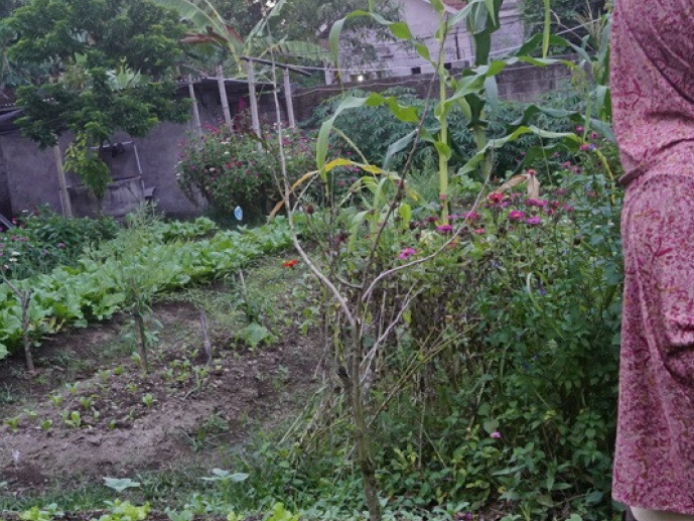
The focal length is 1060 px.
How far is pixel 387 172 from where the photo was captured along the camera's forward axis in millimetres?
4718

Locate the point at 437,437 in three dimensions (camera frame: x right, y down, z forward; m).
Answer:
(0.35, 0.68, 4.09)

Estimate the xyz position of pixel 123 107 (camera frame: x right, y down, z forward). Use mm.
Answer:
(-3019, -2069, 14343)

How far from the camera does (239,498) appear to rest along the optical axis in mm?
4133

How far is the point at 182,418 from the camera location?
17.3 feet

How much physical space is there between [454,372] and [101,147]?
1211 centimetres

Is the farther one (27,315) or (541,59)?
(27,315)

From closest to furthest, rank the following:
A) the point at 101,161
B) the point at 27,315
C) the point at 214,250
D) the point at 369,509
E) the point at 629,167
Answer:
the point at 629,167 < the point at 369,509 < the point at 27,315 < the point at 214,250 < the point at 101,161

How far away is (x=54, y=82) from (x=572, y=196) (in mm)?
11778

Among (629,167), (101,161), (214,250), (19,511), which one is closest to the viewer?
(629,167)

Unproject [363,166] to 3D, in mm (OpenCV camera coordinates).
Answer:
(75, -432, 4884)

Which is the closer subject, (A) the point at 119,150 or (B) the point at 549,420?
(B) the point at 549,420

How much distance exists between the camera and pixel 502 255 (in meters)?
4.06

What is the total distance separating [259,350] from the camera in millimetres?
6206

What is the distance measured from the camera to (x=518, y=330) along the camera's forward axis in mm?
3784

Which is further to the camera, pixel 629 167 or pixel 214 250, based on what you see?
pixel 214 250

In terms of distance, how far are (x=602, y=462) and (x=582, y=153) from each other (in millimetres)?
1483

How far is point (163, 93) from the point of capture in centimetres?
1497

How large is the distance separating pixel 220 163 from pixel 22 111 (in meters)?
3.41

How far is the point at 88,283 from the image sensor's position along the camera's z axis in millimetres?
8021

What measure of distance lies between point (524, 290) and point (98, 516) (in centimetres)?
175

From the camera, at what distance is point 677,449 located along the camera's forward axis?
158 centimetres

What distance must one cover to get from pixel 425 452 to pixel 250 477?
73cm
